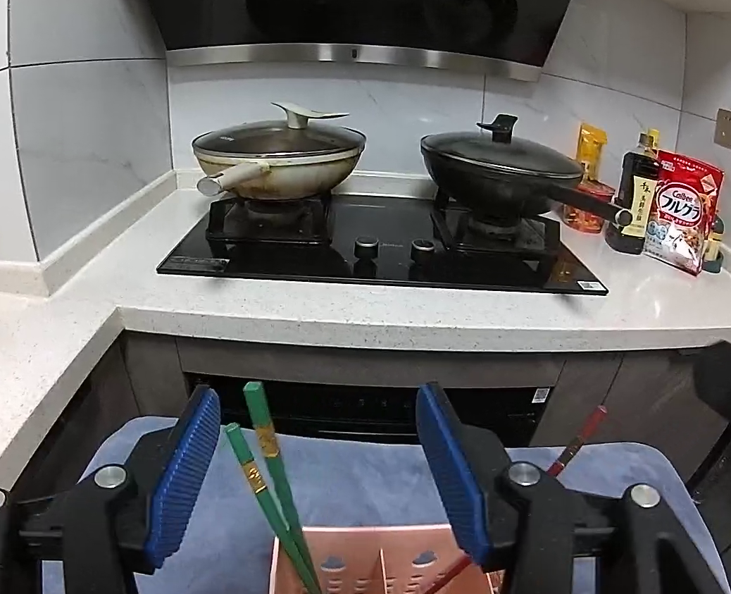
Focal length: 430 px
What distance is the spot at (598, 301) from the camera at, in centimeters? Leave out the unit. 65.4
What distance is the spot at (291, 367) from the camera at, in centimeters? Leave out the unit. 60.5
What distance is the spot at (672, 161) from the camera at, in centimeters? Leave out the unit. 77.6
What distance is the spot at (175, 564) from the camera at, in centimeters? Leave out the unit. 29.8
What distance is the spot at (407, 74) from the camera at, in centimeters? Leave out the unit. 93.3
